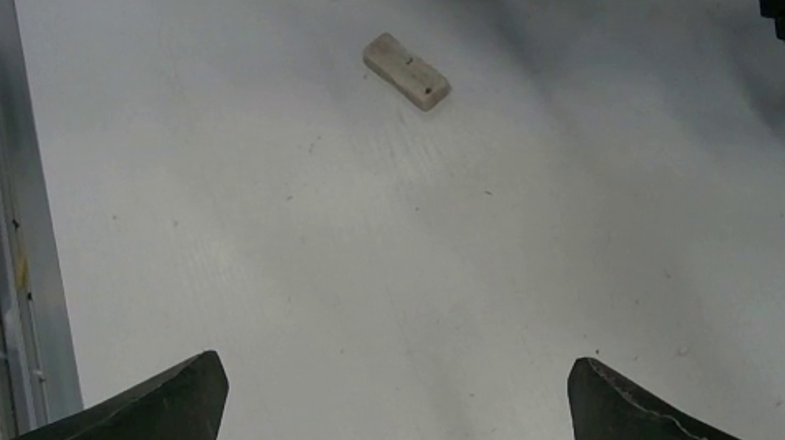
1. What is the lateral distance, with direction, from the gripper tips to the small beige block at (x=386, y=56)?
Left by 1.6 cm.
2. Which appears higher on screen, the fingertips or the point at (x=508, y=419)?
The fingertips.
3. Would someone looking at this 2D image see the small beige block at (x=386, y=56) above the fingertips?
Yes.
